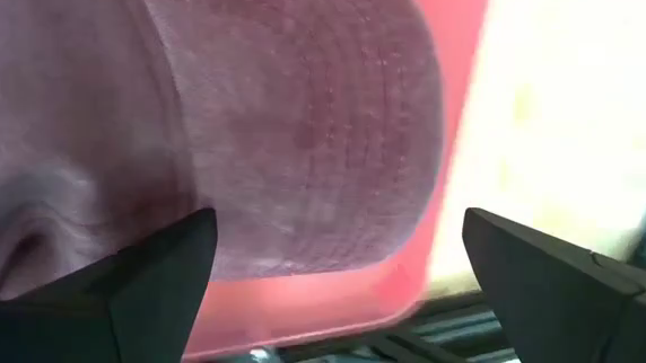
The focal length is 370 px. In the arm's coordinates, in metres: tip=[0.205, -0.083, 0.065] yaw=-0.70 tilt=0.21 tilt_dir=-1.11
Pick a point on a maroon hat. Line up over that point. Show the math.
Maroon hat: at (284, 126)
Going straight down, the gripper lands at: (334, 207)
Offset right in the picture ≈ -0.016 m
Offset up in the picture ≈ 0.028 m
Picture right, in the arm's axes = (cos(yaw), sin(yaw)) = (cos(-0.70), sin(-0.70)) = (0.765, -0.644)
Picture up, in the arm's axes = (-sin(yaw), cos(yaw)) = (0.644, 0.765)
Move = offset right × picture right + offset up × picture up = -0.016 × (0.765, -0.644) + 0.028 × (0.644, 0.765) = (0.006, 0.032) m
New position = tip + move = (0.205, -0.083) + (0.006, 0.032) = (0.211, -0.051) m
Length of the move = √(0.006² + 0.032²) = 0.033 m
Lined up already (within 0.02 m)? 0.033 ≥ 0.02, so no
